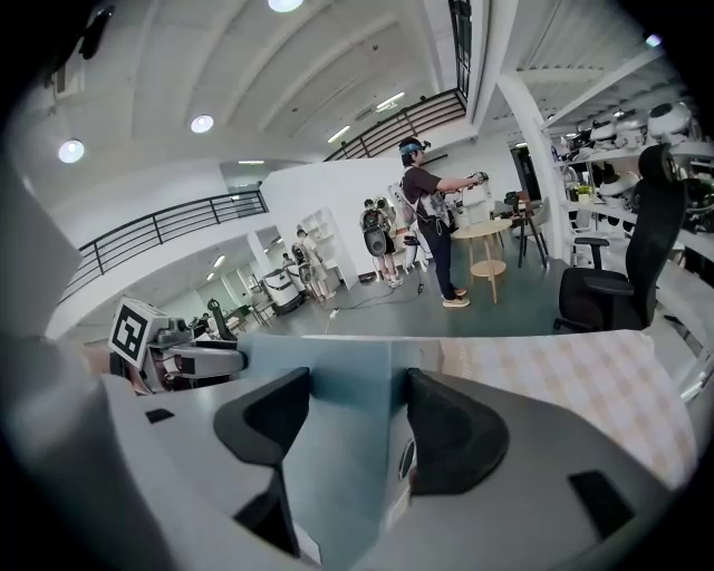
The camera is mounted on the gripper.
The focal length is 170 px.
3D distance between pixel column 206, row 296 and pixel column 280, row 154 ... 6.11 m
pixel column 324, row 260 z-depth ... 3.63 m
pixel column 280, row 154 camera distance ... 4.22 m
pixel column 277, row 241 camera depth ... 6.10 m
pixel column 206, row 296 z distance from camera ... 5.57 m
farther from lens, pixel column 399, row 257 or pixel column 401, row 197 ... Pixel column 399, row 257
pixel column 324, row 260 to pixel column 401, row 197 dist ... 2.55 m
